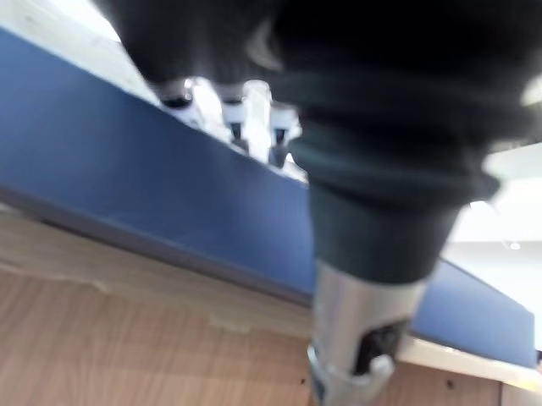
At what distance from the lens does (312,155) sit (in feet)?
0.19

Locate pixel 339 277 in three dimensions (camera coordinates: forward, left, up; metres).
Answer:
(0.062, -0.015, -0.017)

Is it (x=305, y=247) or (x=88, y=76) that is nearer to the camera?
(x=88, y=76)

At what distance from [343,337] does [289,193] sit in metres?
0.04

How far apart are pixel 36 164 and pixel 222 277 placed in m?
0.05

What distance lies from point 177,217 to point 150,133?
24 mm

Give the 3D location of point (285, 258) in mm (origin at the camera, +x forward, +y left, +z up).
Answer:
(77, -2, -15)

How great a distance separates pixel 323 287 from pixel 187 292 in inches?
2.30

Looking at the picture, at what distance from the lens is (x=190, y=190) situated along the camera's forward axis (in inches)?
2.75

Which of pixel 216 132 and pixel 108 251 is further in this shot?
pixel 216 132

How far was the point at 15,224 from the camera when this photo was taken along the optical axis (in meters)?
0.07

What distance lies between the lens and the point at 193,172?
0.229 ft

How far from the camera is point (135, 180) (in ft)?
0.22

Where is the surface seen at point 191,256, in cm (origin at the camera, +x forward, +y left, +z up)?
(6.8, 2.3, -1.3)

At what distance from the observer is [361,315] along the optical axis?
0.06 m

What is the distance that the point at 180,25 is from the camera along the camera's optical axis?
55 mm

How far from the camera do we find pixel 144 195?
2.61 inches

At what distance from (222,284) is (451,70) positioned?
9.5cm

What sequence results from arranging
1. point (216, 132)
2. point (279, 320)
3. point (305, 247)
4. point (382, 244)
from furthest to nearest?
point (216, 132)
point (279, 320)
point (305, 247)
point (382, 244)

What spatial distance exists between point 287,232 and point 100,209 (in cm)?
5.0

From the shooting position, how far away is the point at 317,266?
67 millimetres

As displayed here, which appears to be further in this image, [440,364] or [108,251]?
[440,364]

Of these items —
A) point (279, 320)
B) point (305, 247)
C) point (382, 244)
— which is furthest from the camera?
point (279, 320)
